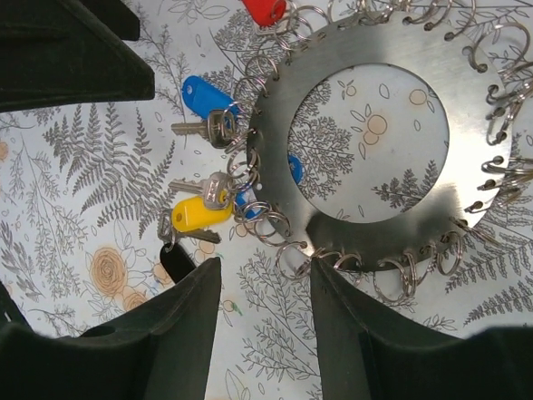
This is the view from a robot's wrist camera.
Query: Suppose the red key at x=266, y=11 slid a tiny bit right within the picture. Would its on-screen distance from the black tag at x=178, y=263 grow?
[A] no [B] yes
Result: [B]
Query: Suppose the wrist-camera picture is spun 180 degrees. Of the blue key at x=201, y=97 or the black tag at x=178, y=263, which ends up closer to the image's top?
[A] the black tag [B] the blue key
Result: [A]
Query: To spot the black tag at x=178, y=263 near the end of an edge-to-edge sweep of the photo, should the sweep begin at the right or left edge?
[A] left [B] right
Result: [B]
